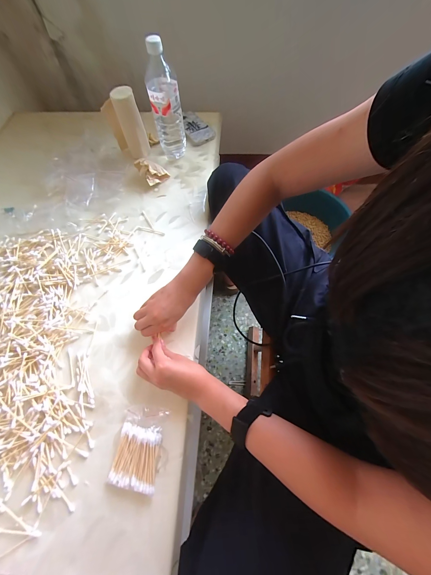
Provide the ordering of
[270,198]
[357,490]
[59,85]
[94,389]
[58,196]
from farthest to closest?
[59,85], [58,196], [94,389], [270,198], [357,490]

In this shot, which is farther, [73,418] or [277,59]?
[277,59]

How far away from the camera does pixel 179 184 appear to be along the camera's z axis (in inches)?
21.93

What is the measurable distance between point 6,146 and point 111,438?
31.77 inches

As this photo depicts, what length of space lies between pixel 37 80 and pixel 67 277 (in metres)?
0.778

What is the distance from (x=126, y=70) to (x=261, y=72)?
0.420m

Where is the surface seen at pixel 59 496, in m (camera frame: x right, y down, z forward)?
(-0.221, 0.297, 0.315)

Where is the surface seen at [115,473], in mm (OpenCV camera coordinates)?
(-143, 265, 316)

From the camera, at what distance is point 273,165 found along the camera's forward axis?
315 millimetres

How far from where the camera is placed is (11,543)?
29.5 cm

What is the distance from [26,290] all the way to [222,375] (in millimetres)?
590

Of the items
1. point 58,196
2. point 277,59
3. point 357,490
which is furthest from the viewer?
point 58,196

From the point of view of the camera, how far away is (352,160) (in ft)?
0.793

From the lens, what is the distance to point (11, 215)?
1.740ft

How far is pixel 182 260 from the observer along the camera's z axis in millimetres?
477

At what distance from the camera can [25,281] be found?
0.448 meters

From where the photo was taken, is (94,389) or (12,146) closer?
(94,389)

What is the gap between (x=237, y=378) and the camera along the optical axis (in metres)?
0.751

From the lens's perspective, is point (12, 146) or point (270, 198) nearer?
point (270, 198)

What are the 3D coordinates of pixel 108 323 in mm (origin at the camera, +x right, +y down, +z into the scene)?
(-204, 70, 422)

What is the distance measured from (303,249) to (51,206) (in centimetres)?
60.2

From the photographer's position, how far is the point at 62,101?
794mm

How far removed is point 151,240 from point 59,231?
214 millimetres
